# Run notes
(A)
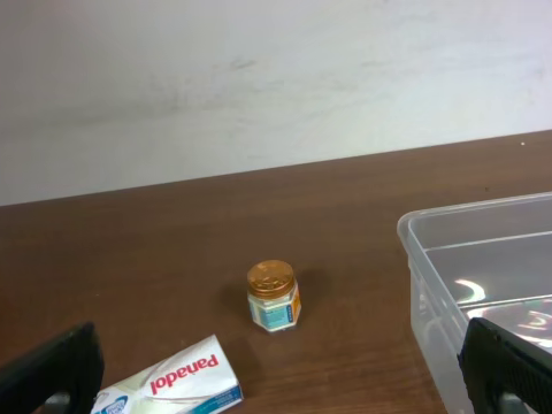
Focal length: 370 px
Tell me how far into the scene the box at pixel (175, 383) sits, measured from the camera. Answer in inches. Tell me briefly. Estimated at 10.2in.
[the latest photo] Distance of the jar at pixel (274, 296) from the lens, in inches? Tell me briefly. 12.0in, roughly.
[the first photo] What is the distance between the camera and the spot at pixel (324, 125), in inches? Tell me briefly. 24.2in, roughly.
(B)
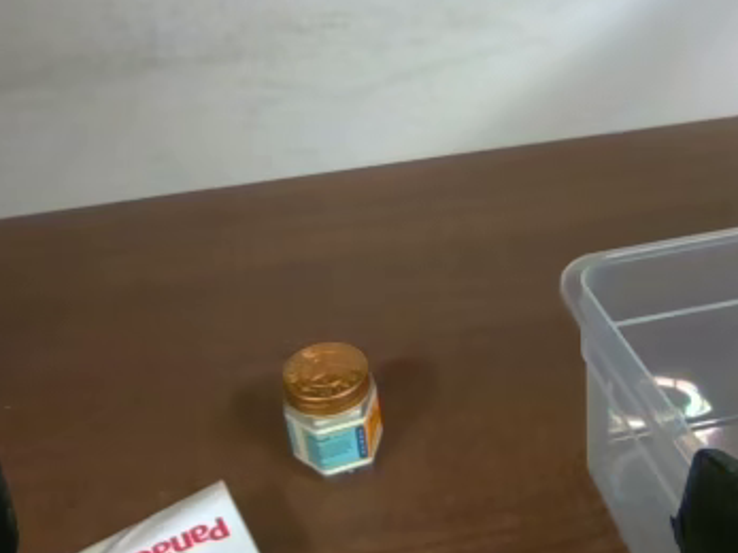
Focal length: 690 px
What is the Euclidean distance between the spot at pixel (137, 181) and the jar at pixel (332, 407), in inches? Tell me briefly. Somewhere around 16.2in.
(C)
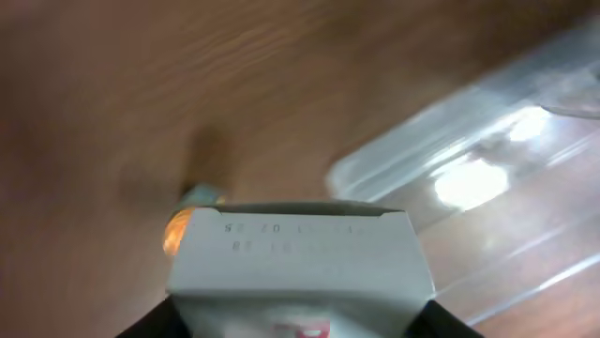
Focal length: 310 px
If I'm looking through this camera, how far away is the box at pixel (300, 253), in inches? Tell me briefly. That's 2.6in.
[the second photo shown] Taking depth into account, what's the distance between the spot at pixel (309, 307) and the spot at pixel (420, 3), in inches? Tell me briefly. Roughly 11.4in.
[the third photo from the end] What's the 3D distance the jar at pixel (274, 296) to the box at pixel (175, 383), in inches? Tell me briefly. approx 3.8in
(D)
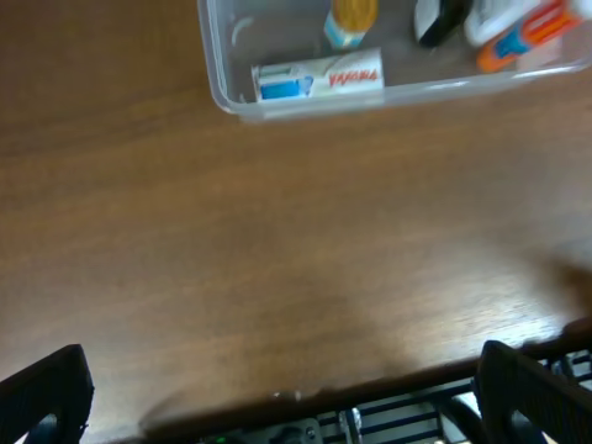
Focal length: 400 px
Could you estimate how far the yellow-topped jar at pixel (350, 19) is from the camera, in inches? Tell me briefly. It's 14.5in away.
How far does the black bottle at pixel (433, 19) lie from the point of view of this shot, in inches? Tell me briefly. It's roughly 14.6in from the lens.
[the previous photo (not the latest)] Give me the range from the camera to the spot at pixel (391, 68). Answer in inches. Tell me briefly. Estimated at 10.1in.
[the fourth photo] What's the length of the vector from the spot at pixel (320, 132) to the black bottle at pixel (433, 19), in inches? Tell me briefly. approx 5.8in
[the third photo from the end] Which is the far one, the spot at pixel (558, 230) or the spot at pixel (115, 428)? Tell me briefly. Looks like the spot at pixel (558, 230).
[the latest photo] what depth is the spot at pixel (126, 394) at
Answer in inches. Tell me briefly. That's 16.4in.
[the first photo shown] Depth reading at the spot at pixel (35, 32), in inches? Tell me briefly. 21.5in from the camera.
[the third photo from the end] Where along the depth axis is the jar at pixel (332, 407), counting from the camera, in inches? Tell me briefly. Its depth is about 12.1in.
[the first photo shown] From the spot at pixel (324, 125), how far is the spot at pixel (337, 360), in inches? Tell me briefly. Best guess: 16.3in.
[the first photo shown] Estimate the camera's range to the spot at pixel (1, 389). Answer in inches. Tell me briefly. 2.5in from the camera.
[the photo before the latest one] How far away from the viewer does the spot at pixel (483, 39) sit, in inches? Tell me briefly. I'd estimate 10.2in.
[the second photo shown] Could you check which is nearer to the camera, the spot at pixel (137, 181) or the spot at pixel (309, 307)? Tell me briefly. The nearer one is the spot at pixel (309, 307).
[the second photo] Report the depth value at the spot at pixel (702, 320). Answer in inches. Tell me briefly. The camera is 11.4in from the spot at pixel (702, 320).
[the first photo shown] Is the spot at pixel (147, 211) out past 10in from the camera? Yes
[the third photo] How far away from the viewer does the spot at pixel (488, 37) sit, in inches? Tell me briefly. 10.1in from the camera.
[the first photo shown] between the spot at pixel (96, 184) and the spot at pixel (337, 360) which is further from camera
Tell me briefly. My answer is the spot at pixel (96, 184).
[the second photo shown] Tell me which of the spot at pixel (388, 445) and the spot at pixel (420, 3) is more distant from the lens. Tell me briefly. I think the spot at pixel (420, 3).
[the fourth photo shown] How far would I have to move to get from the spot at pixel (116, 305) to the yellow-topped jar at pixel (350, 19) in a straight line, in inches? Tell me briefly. That's roughly 14.4in.
